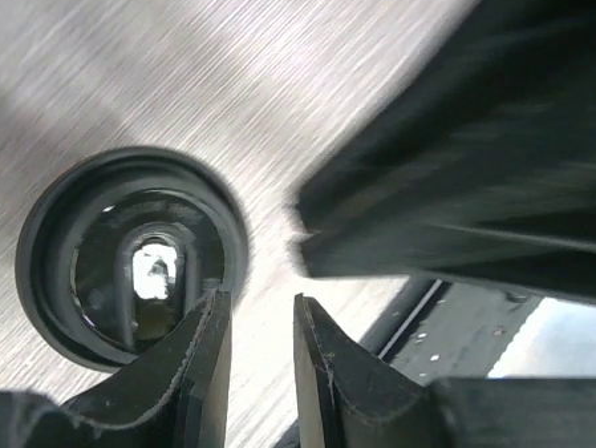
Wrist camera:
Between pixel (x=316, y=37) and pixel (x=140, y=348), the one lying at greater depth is pixel (x=316, y=37).
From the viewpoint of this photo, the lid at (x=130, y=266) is 18.1 centimeters away.
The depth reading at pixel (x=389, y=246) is 11.4 centimeters.
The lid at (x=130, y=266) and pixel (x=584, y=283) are 13.8 centimeters apart.
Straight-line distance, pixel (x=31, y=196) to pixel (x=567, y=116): 24.4 centimeters.
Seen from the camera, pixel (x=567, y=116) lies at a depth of 7.9 centimeters.
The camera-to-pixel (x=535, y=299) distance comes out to 49.4 centimeters.
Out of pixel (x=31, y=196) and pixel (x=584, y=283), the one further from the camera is pixel (x=31, y=196).
